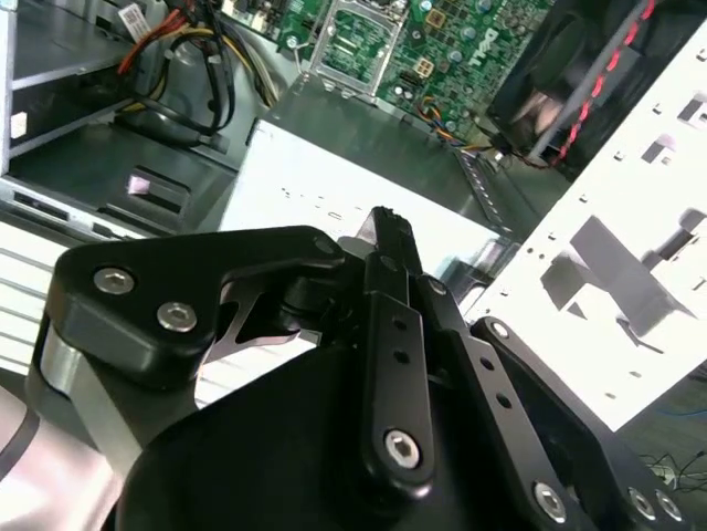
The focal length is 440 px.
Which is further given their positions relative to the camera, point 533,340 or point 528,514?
point 533,340

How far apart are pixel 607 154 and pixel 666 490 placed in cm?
14.6

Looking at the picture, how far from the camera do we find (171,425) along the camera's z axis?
6.3 cm

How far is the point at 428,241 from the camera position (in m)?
0.228

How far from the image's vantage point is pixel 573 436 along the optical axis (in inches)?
3.58

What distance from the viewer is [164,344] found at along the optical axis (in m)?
0.069

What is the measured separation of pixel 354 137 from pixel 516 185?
111mm

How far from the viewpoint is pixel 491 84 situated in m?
0.318

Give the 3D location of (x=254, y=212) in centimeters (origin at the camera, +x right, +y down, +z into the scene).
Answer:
(-5.0, -2.6, 22.3)

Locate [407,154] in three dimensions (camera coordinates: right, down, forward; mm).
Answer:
(33, -67, 269)

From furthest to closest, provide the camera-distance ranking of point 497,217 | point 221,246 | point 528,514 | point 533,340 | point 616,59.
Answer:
point 533,340, point 497,217, point 616,59, point 221,246, point 528,514

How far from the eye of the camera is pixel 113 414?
6.8 centimetres

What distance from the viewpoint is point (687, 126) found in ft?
1.110

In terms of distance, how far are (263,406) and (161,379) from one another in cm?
1.7

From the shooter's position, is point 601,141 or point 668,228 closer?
point 601,141

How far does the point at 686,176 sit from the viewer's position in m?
0.360

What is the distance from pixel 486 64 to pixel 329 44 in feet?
0.371

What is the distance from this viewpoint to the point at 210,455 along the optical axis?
0.059m

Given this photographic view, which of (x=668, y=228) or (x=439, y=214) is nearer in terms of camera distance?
(x=439, y=214)

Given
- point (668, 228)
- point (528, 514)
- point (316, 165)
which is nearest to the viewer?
point (528, 514)

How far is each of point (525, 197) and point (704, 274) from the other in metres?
0.266

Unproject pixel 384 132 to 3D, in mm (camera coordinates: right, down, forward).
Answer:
(21, -86, 288)

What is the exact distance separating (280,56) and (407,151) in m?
0.130
